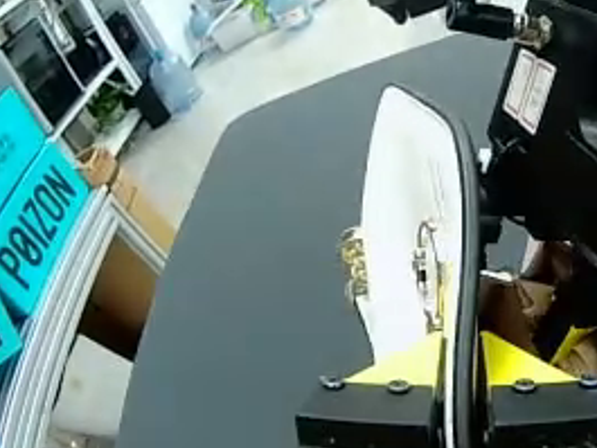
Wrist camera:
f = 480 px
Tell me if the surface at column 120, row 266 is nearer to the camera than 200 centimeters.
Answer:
yes
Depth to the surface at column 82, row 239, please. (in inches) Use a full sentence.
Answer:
The camera sees the surface at column 82, row 239 at a depth of 36.7 inches.
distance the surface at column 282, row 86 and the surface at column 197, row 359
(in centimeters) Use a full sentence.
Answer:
In the real scene, the surface at column 282, row 86 and the surface at column 197, row 359 are separated by 259.5 centimeters, point to point.
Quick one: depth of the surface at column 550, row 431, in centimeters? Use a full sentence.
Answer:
The distance from the camera to the surface at column 550, row 431 is 7.0 centimeters.
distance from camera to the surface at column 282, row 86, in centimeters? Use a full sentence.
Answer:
In this image, the depth of the surface at column 282, row 86 is roughly 288.7 centimeters.
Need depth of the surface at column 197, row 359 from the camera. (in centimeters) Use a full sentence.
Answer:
Measured from the camera, the surface at column 197, row 359 is 48.1 centimeters away.
